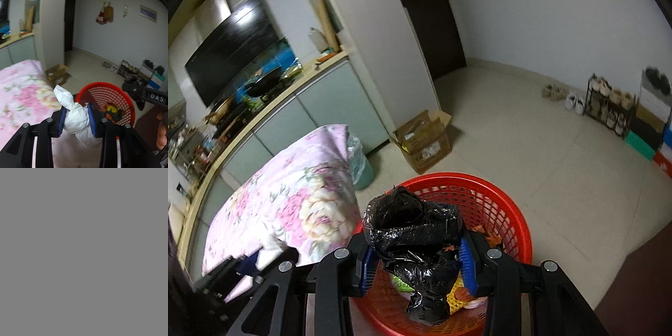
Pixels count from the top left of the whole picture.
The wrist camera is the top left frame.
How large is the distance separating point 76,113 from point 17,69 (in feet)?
1.19

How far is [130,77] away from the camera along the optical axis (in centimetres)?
14.9

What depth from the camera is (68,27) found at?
1712 mm

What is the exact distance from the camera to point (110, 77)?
4.820 feet

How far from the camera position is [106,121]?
72 mm

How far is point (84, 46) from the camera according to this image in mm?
2064

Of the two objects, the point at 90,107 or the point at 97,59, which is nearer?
the point at 90,107

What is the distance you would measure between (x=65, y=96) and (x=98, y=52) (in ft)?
6.66

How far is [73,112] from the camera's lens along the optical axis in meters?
0.09

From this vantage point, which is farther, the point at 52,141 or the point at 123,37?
the point at 123,37

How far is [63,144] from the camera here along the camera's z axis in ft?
0.39

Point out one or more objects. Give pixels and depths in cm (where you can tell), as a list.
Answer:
- crumpled white paper wad (75, 113): 9.2 cm
- pink floral cloth (5, 93)
- red mesh basket (126, 95)

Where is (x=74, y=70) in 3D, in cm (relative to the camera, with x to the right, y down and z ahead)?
(-17.1, -26.4, 149.4)

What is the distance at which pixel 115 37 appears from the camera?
4.669ft

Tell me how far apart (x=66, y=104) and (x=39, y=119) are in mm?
104

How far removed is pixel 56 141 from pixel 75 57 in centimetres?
193.6

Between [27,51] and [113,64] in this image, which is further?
[113,64]

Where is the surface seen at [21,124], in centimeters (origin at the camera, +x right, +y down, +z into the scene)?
(-14.4, 9.6, 12.6)
